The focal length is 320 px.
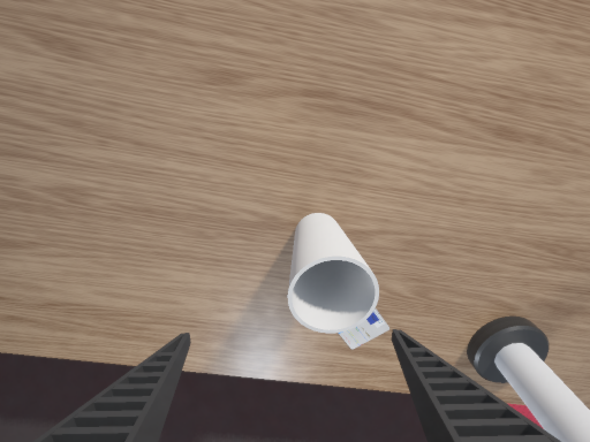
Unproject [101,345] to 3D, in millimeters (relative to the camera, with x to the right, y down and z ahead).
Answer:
(-227, 147, 378)

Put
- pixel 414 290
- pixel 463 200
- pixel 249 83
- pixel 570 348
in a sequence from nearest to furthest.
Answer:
pixel 249 83 → pixel 463 200 → pixel 414 290 → pixel 570 348

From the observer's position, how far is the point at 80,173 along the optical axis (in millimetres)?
301

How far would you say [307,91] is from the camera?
28.2 centimetres

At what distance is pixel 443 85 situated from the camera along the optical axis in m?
0.285

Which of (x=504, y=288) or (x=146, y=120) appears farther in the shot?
(x=504, y=288)

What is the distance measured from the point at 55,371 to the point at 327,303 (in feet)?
2.398

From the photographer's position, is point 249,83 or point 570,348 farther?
point 570,348

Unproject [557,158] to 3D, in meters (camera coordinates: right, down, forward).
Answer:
(0.257, -0.062, 0.315)

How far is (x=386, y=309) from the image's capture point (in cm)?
37.5

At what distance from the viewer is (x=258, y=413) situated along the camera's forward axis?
0.685 meters

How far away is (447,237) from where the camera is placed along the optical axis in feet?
1.125

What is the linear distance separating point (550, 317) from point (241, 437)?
572mm

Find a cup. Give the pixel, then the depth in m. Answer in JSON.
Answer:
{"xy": [331, 282], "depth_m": 0.293}

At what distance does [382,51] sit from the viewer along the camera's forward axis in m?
0.273

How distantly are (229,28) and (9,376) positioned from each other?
2.688ft

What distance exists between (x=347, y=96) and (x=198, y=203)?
0.565ft

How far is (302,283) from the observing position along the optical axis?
0.279 meters
